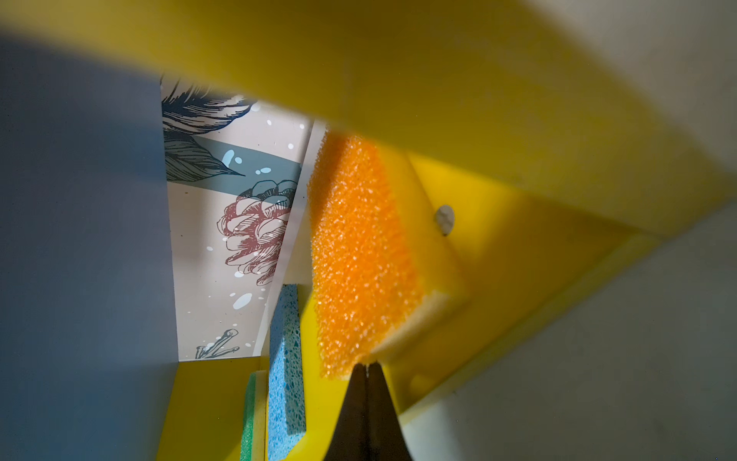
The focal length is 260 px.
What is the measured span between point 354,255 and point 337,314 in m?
0.024

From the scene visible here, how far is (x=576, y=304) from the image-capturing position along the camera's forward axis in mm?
59

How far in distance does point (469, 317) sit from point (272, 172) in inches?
16.35

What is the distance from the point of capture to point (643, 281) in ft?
0.167

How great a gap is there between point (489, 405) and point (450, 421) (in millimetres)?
18

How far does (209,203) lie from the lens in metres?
0.441

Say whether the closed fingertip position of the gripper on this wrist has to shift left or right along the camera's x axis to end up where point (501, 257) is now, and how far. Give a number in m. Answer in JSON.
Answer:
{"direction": "right", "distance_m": 0.034}

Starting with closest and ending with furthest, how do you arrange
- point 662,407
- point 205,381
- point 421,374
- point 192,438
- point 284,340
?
1. point 662,407
2. point 421,374
3. point 284,340
4. point 192,438
5. point 205,381

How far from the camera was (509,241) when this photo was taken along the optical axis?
65 millimetres

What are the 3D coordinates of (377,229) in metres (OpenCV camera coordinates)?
(0.004, 0.001, 0.093)

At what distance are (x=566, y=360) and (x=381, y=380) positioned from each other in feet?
0.166

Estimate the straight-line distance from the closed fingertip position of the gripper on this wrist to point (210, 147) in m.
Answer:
0.408

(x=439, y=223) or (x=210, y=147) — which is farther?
(x=210, y=147)

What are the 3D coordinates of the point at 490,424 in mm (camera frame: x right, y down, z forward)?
(36, 53, 75)

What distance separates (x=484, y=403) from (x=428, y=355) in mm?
19

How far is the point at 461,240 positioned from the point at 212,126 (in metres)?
0.408

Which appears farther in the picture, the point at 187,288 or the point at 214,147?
the point at 187,288

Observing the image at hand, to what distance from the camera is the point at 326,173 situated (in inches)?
5.67

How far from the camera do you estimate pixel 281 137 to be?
39.5 centimetres

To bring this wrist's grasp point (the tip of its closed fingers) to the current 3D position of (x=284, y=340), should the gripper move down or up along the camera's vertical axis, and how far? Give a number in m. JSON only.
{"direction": "down", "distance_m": 0.039}

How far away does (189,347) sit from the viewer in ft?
2.212

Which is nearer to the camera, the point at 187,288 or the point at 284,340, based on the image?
the point at 284,340

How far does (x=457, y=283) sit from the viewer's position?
0.074 meters

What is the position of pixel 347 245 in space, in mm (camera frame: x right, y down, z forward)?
(-8, 7, 109)

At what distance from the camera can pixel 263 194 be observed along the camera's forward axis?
44.9 cm

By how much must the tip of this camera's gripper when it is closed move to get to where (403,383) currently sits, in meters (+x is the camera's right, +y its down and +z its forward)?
(0.012, 0.001, -0.003)

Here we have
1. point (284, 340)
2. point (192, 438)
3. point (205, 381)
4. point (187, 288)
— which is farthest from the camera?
point (187, 288)
